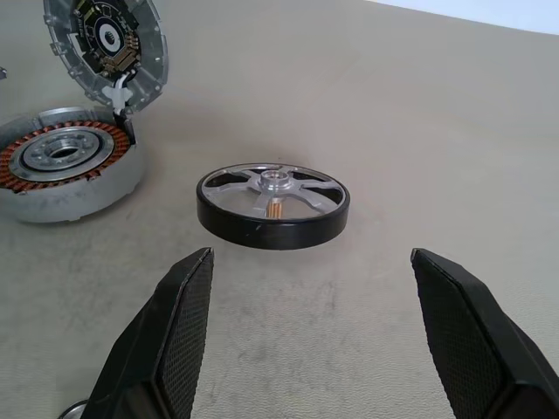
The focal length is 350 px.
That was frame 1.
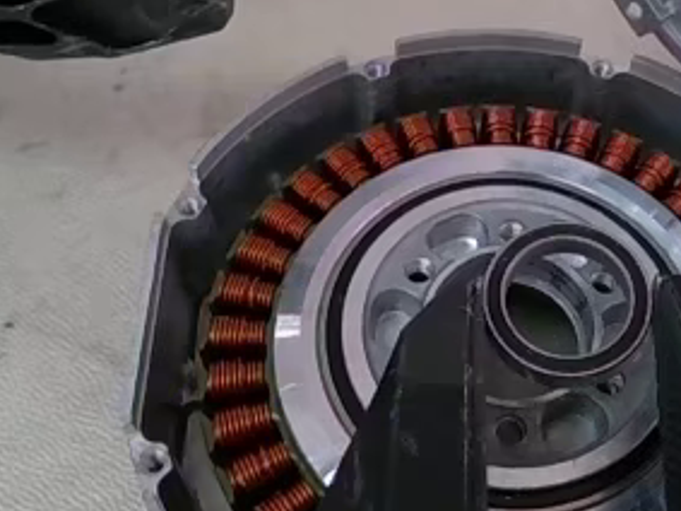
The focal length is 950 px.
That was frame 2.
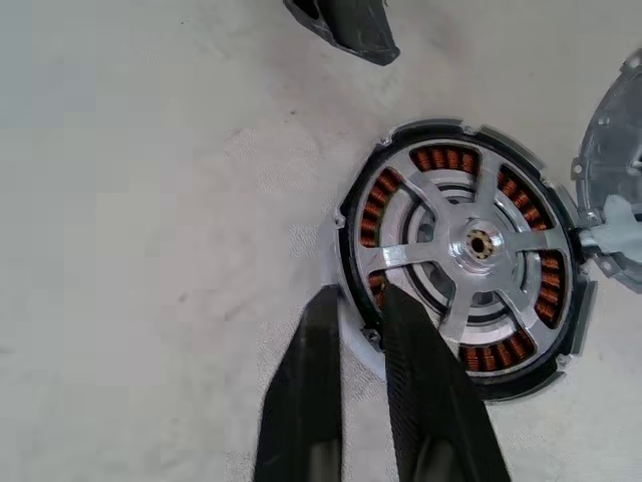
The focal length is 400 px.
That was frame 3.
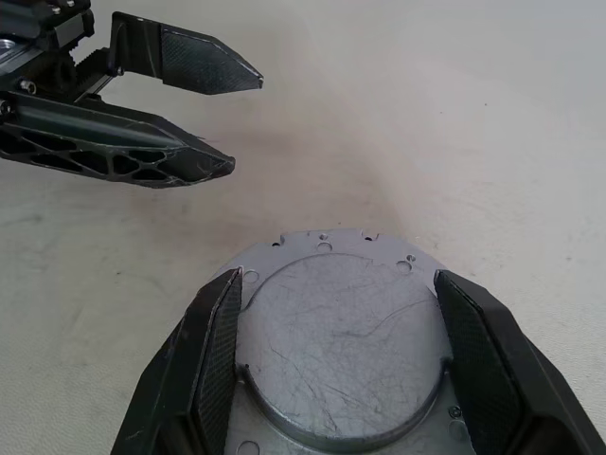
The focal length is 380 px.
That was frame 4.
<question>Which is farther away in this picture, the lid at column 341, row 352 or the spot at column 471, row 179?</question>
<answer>The spot at column 471, row 179</answer>
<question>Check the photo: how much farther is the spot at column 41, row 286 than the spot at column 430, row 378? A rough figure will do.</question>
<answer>Roughly 61 mm</answer>
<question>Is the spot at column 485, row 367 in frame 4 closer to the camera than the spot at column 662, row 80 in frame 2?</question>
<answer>Yes</answer>
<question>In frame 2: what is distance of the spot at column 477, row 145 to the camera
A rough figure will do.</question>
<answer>Roughly 124 mm</answer>
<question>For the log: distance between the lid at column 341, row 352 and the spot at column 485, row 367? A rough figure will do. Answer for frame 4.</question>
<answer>Roughly 31 mm</answer>
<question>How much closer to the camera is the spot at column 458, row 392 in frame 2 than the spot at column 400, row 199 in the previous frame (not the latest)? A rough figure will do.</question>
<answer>49 mm</answer>
